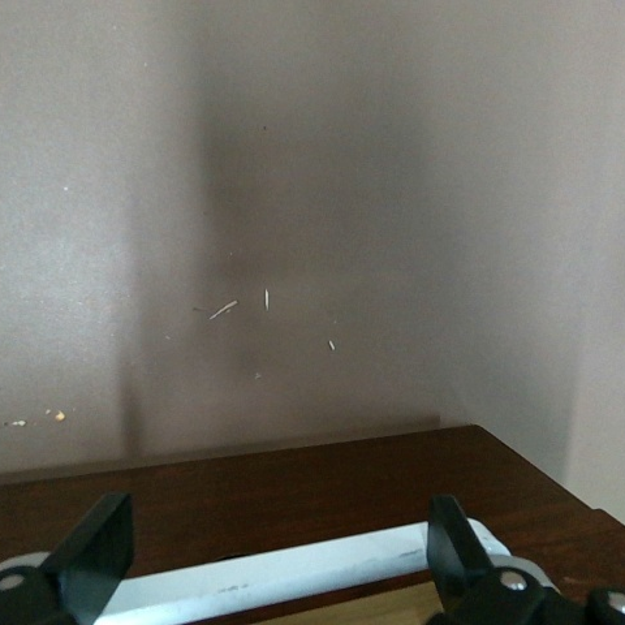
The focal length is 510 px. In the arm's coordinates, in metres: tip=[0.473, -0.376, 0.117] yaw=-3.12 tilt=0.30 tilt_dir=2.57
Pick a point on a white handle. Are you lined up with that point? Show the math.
White handle: pixel (284, 578)
Where the gripper would land: (237, 375)
Error right in the picture ≈ -0.001 m
Error up in the picture ≈ -0.016 m
Picture right, in the arm's axes = (cos(yaw), sin(yaw)) = (cos(-3.12), sin(-3.12)) = (-1.000, -0.022)
Picture up, in the arm's axes = (-sin(yaw), cos(yaw)) = (0.022, -1.000)
Move = error right × picture right + error up × picture up = -0.001 × (-1.000, -0.022) + (-0.016) × (0.022, -1.000) = (0.001, 0.016) m
Target = tip + move = (0.473, -0.376) + (0.001, 0.016) = (0.474, -0.360) m
Distance to move = √(0.001² + 0.016²) = 0.016 m
Lined up (within 0.02 m)? 0.016 < 0.02, so yes
